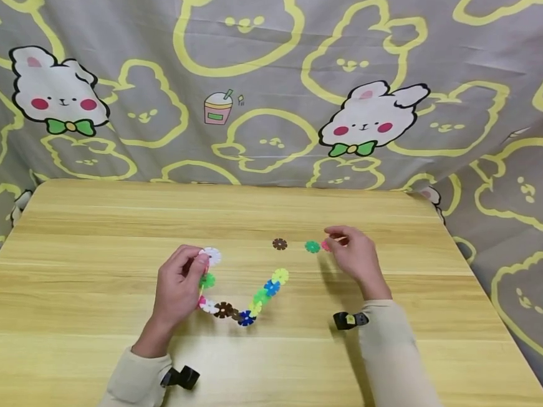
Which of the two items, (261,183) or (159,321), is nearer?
(159,321)

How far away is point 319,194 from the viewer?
780 millimetres

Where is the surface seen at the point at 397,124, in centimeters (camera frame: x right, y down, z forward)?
(26.3, -18.5, 66.9)

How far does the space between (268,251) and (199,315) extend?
206mm

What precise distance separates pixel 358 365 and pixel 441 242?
37.9 cm

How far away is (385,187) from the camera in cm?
81.7

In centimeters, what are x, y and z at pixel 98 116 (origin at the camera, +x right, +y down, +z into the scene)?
(-34.7, -19.6, 54.4)

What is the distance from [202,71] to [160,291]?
40.7 cm

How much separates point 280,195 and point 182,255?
15.91 inches

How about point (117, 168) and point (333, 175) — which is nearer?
point (117, 168)

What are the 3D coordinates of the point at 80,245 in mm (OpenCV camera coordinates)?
(-402, 99, 560)

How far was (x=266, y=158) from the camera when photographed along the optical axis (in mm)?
683

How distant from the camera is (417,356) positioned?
42.3 centimetres

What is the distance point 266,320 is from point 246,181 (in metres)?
0.372

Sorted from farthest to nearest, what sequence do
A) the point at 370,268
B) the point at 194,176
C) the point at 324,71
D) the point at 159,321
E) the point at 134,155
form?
the point at 194,176
the point at 134,155
the point at 324,71
the point at 370,268
the point at 159,321

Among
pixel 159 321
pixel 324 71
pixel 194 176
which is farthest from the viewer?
pixel 194 176

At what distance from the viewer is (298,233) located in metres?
0.681

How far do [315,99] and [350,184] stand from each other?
0.289 m

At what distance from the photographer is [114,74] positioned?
463 millimetres

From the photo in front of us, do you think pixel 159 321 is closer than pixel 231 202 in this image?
Yes

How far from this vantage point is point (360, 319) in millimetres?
470

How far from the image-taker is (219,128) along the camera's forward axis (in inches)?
23.53

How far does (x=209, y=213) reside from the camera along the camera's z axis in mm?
667
